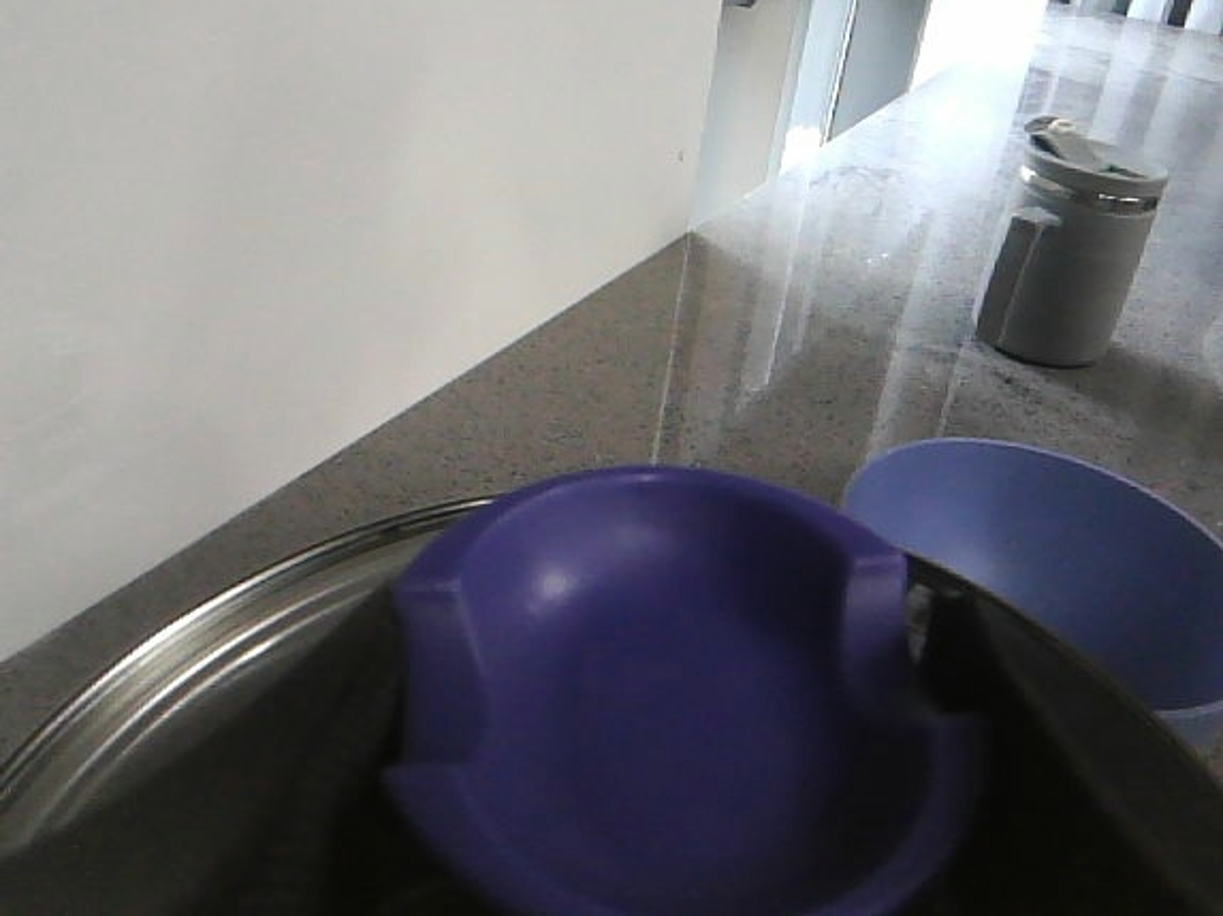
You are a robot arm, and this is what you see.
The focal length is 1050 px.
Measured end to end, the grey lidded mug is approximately 0.150 m.
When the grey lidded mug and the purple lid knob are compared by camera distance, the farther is the grey lidded mug.
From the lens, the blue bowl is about 0.438 m away.
